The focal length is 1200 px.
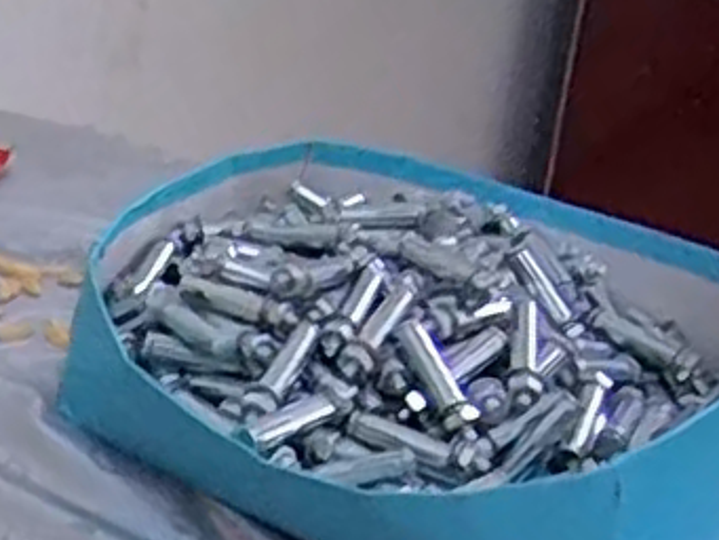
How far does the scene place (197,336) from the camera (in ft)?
1.58

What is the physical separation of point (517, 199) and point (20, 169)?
14.32 inches

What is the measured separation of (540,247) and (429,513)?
0.714ft

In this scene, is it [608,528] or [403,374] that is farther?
[403,374]

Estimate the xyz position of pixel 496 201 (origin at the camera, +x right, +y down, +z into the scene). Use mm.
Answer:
(72, -36, 648)

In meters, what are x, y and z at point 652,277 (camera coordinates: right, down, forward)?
(0.143, 0.004, 0.606)

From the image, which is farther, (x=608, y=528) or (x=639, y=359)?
(x=639, y=359)

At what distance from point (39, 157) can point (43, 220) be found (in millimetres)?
128

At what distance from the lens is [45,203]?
0.78m

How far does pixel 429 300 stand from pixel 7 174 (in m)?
0.41

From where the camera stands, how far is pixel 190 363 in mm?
480

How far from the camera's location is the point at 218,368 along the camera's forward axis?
47.6cm

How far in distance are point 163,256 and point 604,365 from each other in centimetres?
20.7

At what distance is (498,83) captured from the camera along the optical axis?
2.22 metres

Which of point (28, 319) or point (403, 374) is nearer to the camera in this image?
point (403, 374)

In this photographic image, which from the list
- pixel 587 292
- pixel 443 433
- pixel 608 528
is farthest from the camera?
pixel 587 292

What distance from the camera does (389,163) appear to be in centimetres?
65.1

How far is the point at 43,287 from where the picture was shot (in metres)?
0.67

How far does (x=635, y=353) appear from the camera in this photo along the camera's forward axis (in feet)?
1.82

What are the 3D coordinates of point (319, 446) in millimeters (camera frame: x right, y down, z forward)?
(-15, 67, 453)

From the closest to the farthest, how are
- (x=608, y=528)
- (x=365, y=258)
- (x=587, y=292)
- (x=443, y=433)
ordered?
(x=608, y=528) < (x=443, y=433) < (x=365, y=258) < (x=587, y=292)

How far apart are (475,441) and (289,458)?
7.4 cm

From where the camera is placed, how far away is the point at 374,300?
0.51 metres
